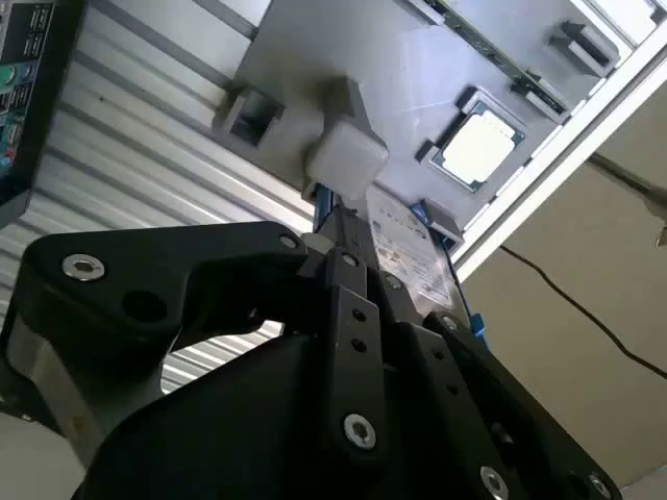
The distance from the camera to pixel <52, 53> is 29 centimeters.
Pixel <169, 98> sits 30 centimeters from the camera.
The z-distance from the camera to pixel <469, 254> is 38 centimeters.
